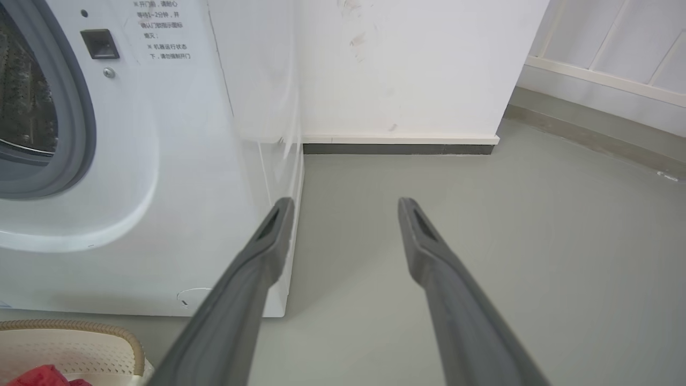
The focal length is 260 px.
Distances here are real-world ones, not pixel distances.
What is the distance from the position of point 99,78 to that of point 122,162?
9.2 centimetres

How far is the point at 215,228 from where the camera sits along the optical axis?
0.322 metres

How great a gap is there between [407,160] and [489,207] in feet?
1.017

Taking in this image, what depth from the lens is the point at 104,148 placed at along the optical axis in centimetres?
27.1

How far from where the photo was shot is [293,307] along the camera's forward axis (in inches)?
20.95

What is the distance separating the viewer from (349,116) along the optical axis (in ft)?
2.882

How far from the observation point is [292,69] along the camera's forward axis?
613 millimetres

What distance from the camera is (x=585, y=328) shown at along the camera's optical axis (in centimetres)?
48.8

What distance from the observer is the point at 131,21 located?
18.0cm

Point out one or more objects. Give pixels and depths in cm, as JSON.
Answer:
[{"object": "dark skirting", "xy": [397, 148], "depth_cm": 94.9}]

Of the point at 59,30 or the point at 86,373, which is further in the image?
the point at 86,373

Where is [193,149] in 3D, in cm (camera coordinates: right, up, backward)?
(-13.9, 3.7, -24.9)

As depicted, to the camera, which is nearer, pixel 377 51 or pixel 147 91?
pixel 147 91

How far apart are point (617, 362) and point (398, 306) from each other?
0.396 meters

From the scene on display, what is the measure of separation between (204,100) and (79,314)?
57.1 centimetres

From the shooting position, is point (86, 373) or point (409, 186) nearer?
point (86, 373)

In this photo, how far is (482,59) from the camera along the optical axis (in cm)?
77.2

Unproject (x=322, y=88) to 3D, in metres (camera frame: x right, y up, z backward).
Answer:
(-0.059, 0.313, -0.819)
